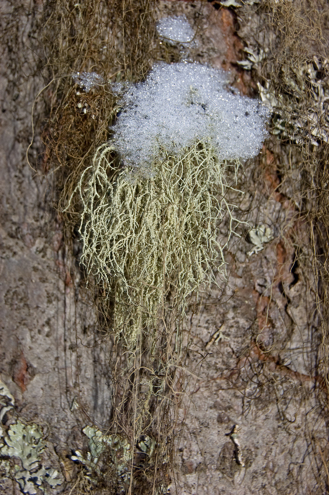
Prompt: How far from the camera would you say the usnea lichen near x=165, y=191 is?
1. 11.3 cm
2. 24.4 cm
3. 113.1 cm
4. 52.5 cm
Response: 1

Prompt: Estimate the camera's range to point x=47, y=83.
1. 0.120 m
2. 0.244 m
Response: 1

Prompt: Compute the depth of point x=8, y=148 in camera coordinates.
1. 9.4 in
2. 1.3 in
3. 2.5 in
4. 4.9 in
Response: 4

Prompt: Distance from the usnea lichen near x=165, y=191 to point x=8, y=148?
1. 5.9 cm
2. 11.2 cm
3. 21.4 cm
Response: 1

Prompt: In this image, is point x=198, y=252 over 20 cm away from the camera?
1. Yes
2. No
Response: 2

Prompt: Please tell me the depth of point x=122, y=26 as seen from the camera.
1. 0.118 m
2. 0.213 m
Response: 1

